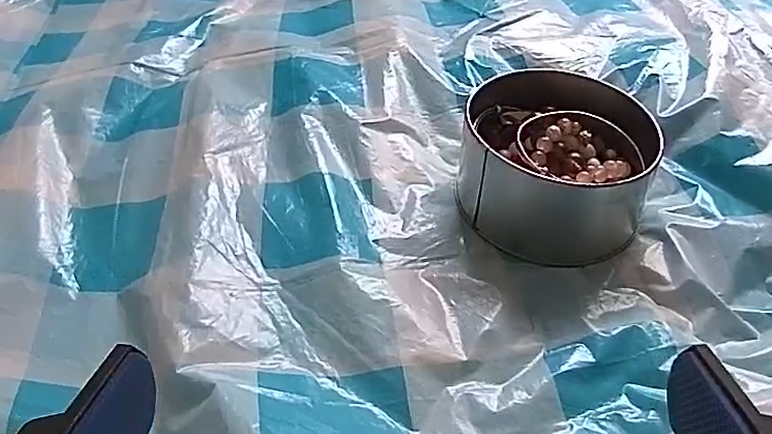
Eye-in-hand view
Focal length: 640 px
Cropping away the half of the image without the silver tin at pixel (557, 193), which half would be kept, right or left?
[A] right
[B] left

A

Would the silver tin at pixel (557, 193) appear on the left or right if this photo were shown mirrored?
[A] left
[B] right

A

